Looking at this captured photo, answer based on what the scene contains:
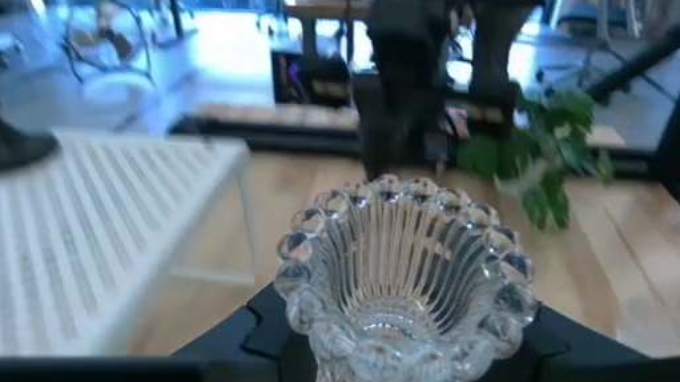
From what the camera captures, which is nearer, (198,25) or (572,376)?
(572,376)

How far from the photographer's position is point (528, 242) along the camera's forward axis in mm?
510

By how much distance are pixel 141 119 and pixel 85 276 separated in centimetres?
295.9

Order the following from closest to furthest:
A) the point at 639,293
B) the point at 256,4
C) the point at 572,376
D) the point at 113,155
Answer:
the point at 572,376 → the point at 113,155 → the point at 639,293 → the point at 256,4

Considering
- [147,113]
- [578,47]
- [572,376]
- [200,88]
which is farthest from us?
[578,47]

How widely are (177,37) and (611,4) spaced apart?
4014 mm

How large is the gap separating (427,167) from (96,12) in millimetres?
3815

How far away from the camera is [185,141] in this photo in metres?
0.37

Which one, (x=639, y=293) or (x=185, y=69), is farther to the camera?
(x=185, y=69)

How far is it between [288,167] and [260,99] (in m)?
2.66

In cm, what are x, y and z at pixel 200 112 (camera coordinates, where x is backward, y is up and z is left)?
(-81.5, 14.8, 26.3)

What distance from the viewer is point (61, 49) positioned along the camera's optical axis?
3.83 m

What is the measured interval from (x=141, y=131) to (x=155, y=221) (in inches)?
108.30

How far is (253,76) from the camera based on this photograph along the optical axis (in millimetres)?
3600

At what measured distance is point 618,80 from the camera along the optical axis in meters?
0.56

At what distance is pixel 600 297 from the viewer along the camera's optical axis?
0.43 meters

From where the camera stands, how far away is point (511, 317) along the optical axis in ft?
0.23

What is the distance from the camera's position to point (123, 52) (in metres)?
3.52

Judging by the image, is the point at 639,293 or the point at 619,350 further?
the point at 639,293

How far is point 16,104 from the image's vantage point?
311.5 cm

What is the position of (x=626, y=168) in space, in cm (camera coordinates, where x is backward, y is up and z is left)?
(-62.7, 3.3, -42.1)

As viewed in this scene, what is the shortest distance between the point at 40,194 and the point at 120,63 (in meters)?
3.83

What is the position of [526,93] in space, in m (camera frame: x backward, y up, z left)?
(-0.567, 0.128, -0.245)
